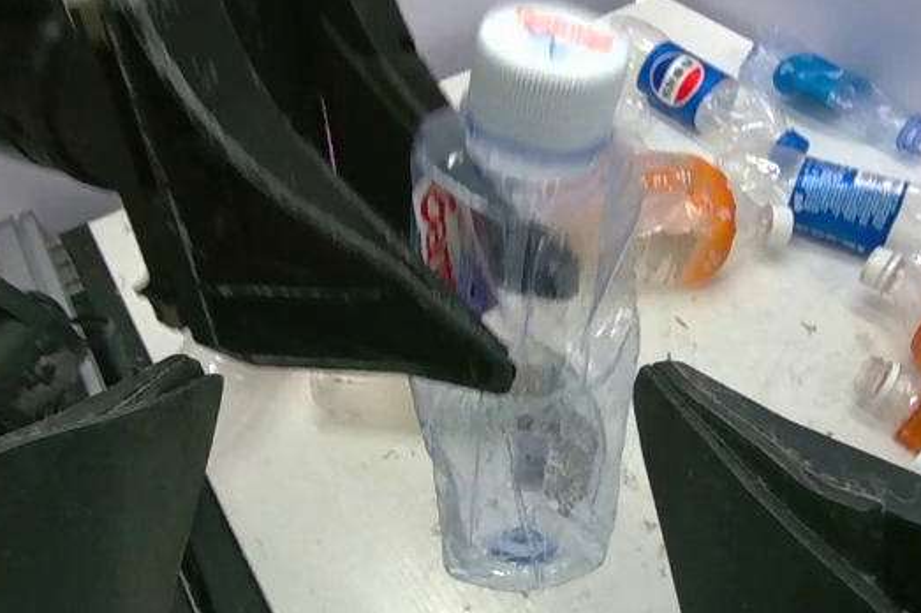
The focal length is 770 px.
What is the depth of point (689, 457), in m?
0.118
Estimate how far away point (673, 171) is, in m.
0.585
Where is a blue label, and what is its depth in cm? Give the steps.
Position in the image: (846, 199)
Opposite edges: (832, 242), (856, 169)
Span in pixels = √((856 − 832)² + (242 − 169)²) = 77 px
Physical span ≈ 5.9 cm
Depth = focal length × physical span / span in pixels = 770 × 5.9 / 77 = 59.0 cm
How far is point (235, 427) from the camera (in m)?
0.529
